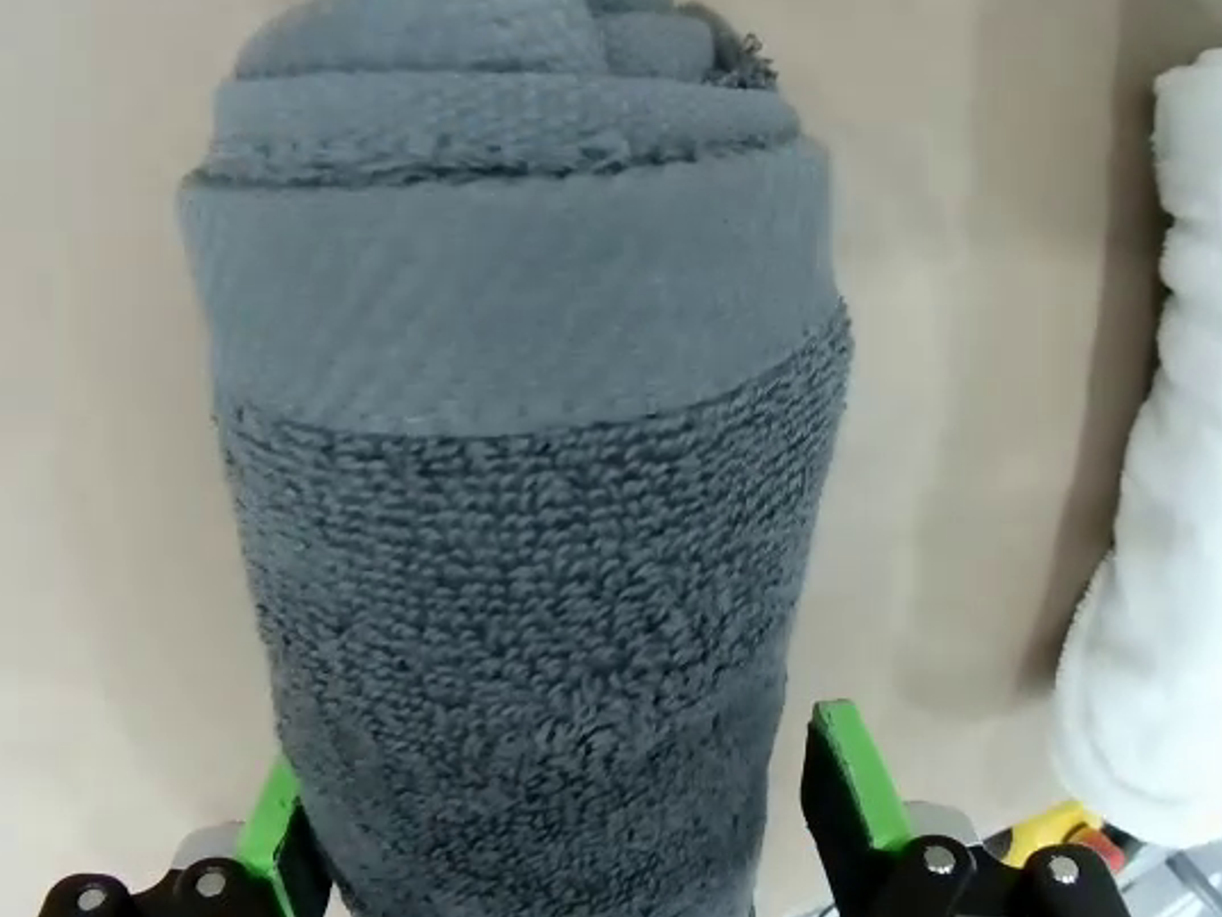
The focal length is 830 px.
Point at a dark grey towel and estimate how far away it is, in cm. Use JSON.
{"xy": [522, 513], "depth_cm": 7.4}
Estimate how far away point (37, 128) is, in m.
0.108
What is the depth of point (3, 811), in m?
0.164
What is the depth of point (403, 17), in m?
0.061
